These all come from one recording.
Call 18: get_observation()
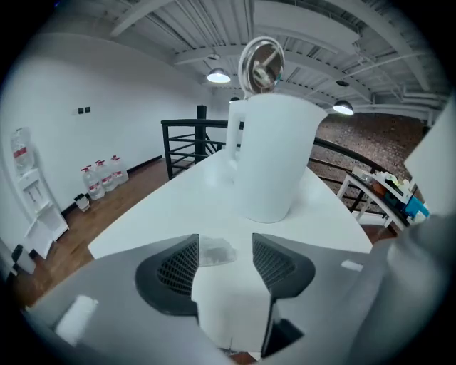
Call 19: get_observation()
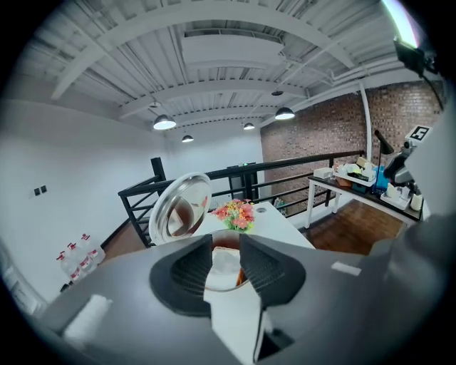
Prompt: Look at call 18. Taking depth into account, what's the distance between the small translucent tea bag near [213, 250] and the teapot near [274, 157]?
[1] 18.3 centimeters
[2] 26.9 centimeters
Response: 1

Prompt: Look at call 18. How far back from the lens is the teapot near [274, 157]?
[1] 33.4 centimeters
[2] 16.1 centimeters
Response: 2

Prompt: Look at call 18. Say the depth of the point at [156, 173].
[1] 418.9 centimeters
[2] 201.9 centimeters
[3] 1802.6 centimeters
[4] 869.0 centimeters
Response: 2

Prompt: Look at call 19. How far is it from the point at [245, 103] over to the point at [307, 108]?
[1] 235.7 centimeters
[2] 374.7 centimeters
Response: 1

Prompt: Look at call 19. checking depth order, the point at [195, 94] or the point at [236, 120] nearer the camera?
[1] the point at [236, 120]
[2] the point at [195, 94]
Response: 2

